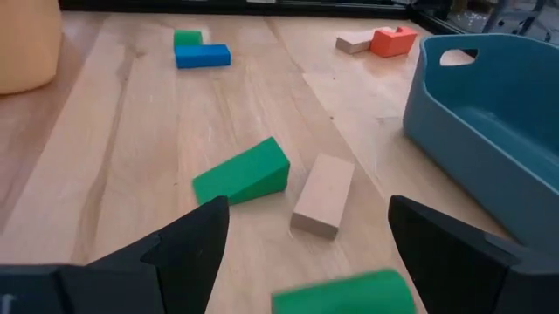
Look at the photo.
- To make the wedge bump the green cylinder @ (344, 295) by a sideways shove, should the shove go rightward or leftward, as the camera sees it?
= rightward
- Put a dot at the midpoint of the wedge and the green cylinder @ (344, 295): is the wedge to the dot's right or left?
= left
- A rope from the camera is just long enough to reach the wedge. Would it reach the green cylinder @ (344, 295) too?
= yes
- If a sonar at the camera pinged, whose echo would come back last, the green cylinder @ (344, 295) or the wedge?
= the wedge
